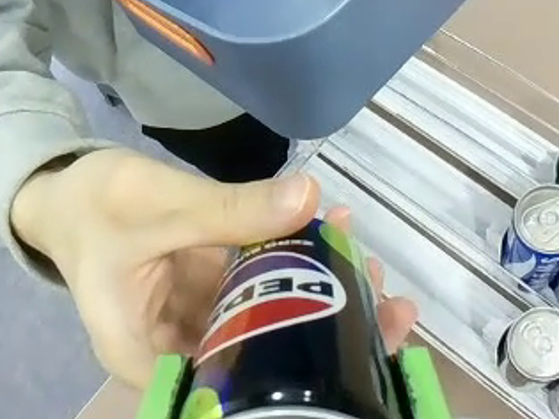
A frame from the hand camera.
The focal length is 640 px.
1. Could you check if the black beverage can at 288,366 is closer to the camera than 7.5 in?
yes
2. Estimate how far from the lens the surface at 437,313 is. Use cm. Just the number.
55.3
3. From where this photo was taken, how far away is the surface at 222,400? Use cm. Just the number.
11.1
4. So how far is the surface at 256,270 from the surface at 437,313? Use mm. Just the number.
427
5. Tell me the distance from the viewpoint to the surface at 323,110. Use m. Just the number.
0.315
